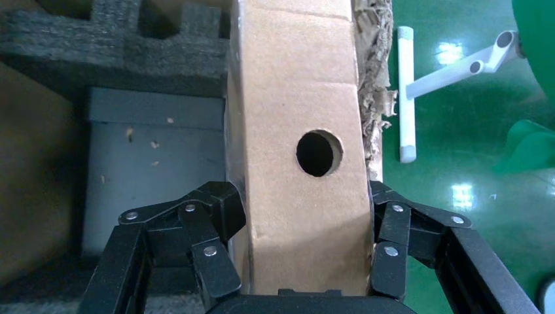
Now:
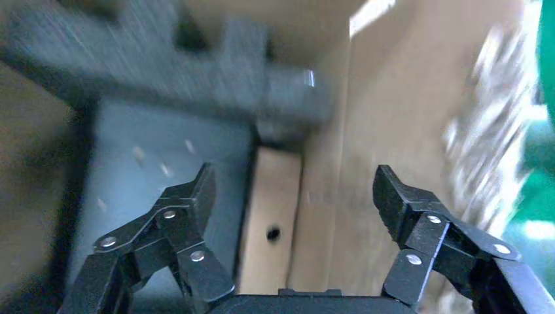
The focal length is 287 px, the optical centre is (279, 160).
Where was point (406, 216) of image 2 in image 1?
on the gripper
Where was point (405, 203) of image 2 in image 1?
on the gripper
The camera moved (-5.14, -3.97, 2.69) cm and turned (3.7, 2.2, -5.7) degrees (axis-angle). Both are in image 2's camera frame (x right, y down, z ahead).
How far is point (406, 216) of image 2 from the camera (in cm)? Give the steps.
In image 1: it moves with the camera, so can't triangulate
Depth ≈ 12.0 cm
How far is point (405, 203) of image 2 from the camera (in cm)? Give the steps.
In image 1: it moves with the camera, so can't triangulate
Depth ≈ 12.0 cm
